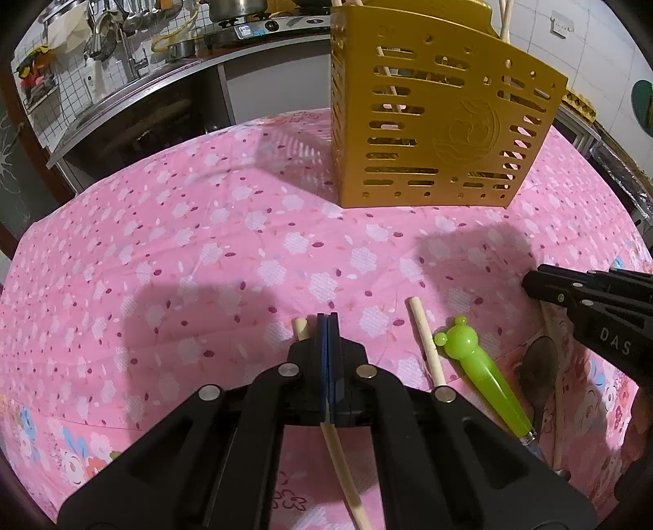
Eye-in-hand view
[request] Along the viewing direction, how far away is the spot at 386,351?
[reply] Approximately 11.6 cm.
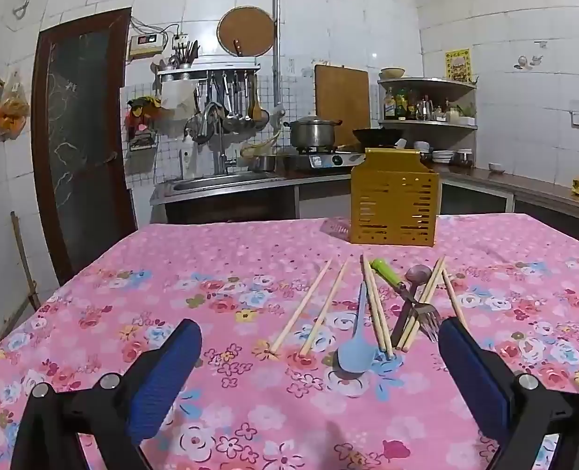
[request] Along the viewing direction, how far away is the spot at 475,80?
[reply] Approximately 156.6 cm.
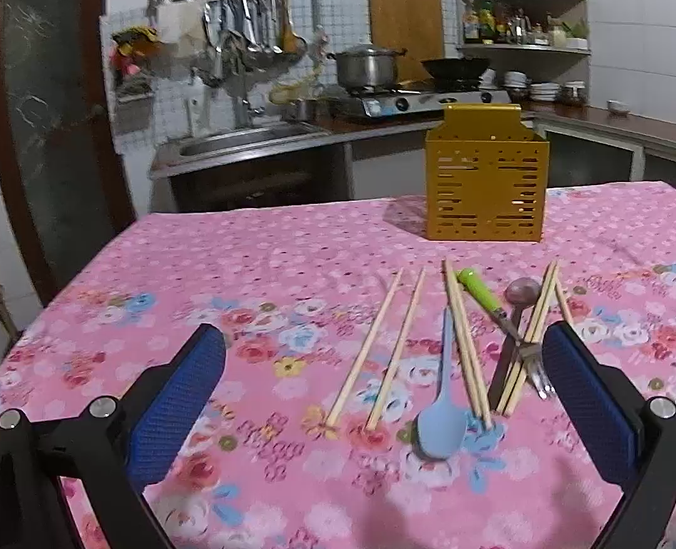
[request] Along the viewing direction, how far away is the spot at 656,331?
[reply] Approximately 26.1 cm.
